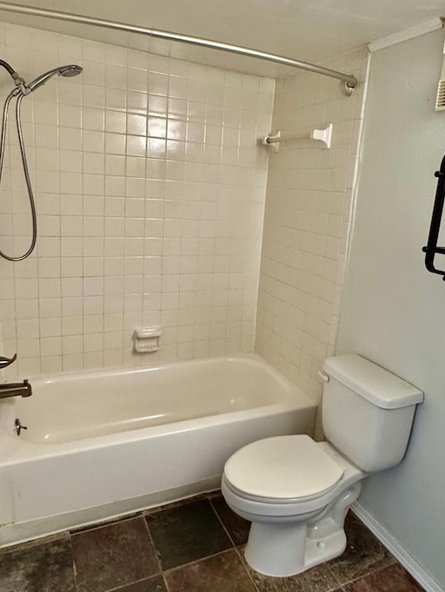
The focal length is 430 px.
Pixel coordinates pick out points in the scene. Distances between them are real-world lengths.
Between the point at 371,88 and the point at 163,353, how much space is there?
5.94ft

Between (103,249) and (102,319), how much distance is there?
1.30 ft

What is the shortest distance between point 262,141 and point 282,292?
0.92m

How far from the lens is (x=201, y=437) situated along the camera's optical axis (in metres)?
1.99

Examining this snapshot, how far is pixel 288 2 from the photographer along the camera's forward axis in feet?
4.71

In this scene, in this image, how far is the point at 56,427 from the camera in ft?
7.73

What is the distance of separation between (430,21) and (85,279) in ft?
6.36

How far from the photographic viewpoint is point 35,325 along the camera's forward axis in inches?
90.0

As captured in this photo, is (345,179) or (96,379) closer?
(345,179)

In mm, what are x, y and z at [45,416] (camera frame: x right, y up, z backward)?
(-928, -630, -2319)

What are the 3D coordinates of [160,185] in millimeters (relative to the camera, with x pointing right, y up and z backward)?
(-342, 614, -2354)

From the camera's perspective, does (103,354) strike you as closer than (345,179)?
No

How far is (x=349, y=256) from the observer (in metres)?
1.96

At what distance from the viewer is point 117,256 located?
2.36m

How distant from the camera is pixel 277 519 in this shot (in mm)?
1555

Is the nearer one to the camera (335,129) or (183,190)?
(335,129)

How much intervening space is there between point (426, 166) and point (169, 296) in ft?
5.07

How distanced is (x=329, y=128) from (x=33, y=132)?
1.42 m

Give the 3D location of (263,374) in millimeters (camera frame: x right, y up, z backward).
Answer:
(254, -478, -2624)

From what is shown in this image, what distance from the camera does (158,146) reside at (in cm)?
229

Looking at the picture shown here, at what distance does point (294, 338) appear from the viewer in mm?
2406
